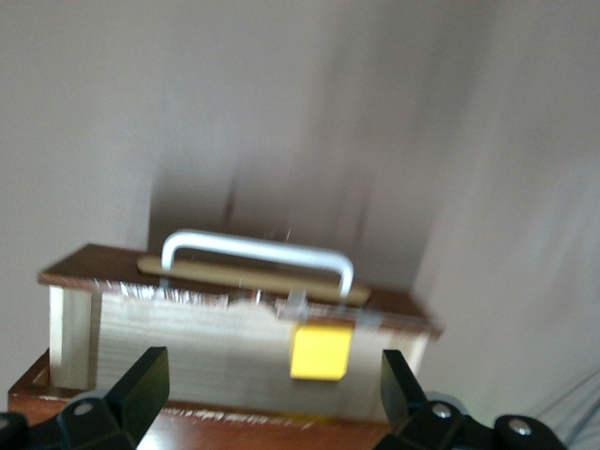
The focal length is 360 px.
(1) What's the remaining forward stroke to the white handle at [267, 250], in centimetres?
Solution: 15.9 cm
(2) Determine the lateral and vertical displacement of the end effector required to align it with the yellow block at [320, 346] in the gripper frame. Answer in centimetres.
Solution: right by 3.0 cm / down by 7.8 cm
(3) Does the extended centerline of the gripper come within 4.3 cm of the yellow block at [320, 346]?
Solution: no
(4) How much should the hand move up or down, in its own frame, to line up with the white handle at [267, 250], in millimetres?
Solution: up by 20 mm
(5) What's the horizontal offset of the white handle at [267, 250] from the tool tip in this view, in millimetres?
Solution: left by 18 mm
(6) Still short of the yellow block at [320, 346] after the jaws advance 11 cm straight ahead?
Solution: yes
